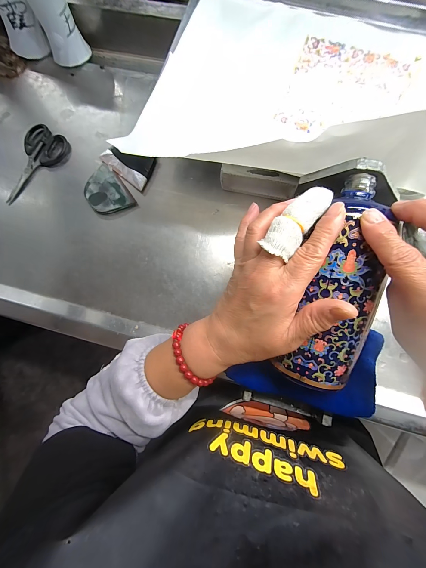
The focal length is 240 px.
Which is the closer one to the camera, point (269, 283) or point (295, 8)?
point (269, 283)

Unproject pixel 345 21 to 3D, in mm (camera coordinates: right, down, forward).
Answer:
(173, -342, 318)

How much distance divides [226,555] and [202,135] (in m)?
0.379

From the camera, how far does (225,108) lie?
0.312 meters

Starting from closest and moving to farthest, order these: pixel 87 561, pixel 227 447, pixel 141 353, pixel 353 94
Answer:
pixel 87 561 < pixel 227 447 < pixel 141 353 < pixel 353 94

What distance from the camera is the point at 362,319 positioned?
0.199 metres

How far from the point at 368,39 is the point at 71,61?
43.5cm

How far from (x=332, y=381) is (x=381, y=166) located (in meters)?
0.190

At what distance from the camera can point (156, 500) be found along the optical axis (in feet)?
0.554

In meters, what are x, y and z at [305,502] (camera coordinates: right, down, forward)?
(0.070, 0.166, 0.186)

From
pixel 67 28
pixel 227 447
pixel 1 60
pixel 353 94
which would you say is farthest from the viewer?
pixel 1 60

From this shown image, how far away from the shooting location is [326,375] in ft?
0.685

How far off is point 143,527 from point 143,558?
0.014m

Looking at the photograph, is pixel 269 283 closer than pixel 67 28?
Yes

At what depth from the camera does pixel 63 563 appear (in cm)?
13.0

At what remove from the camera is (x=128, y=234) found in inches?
14.31

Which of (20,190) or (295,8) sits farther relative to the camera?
(20,190)

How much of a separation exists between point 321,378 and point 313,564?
0.113 m

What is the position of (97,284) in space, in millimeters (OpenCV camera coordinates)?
(-169, 0, 359)

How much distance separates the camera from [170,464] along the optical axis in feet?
0.637

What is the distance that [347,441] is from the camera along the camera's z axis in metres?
0.267

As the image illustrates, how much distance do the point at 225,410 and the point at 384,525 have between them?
0.663ft

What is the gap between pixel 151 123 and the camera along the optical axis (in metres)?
0.289
